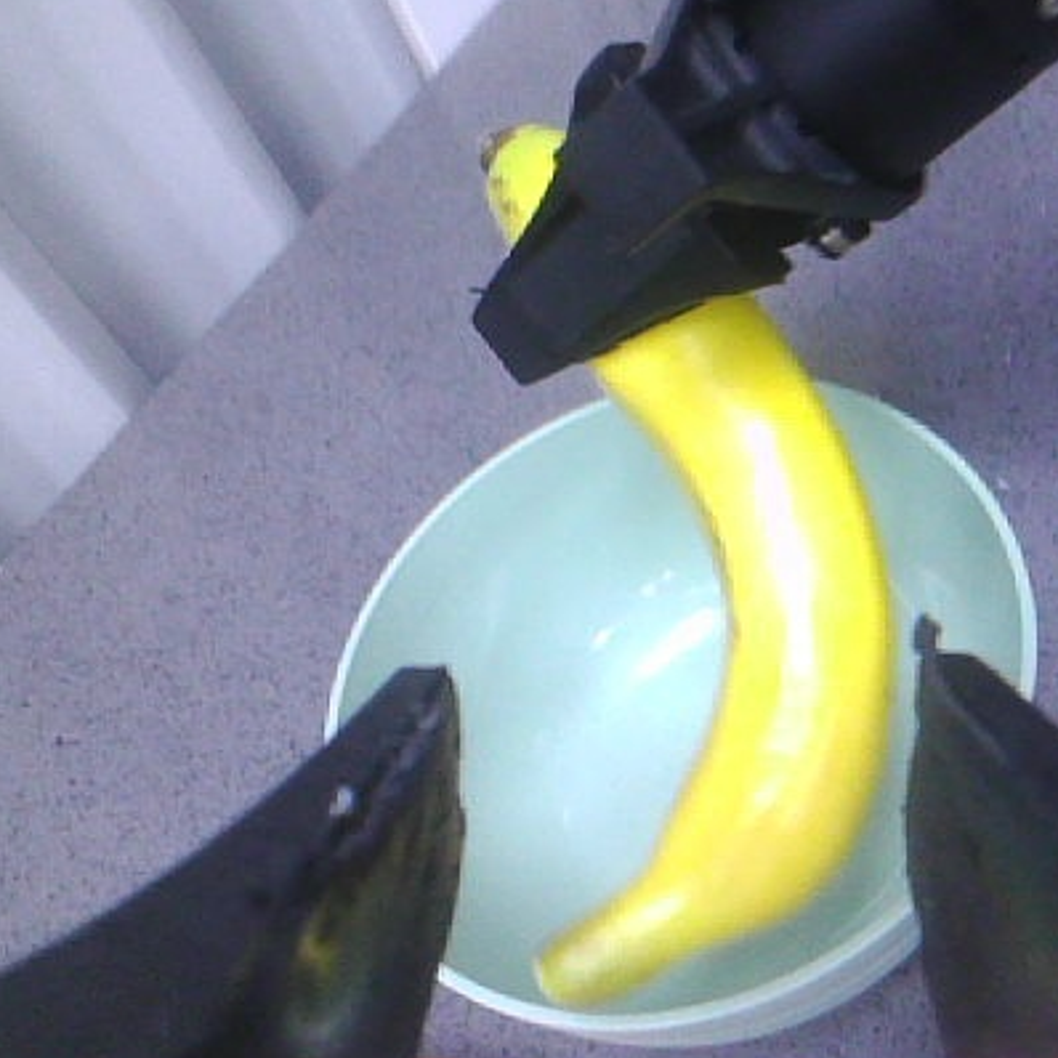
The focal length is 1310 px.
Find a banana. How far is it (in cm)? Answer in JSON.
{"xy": [772, 806], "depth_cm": 30.3}
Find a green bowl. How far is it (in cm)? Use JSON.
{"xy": [559, 586], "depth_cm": 43.3}
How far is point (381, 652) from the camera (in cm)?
38.2
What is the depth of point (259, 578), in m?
0.54
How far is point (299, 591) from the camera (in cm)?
52.9
